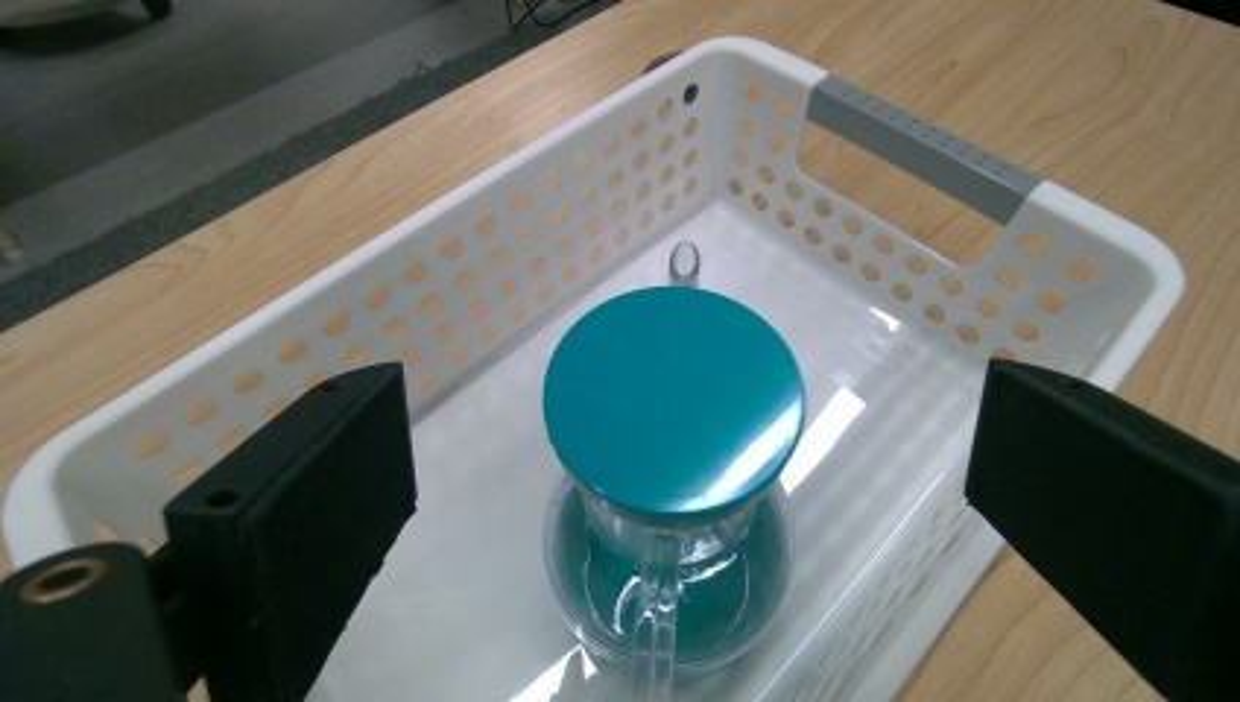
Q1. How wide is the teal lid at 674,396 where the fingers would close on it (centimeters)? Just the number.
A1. 4.1

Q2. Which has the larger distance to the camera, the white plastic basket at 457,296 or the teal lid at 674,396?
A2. white plastic basket

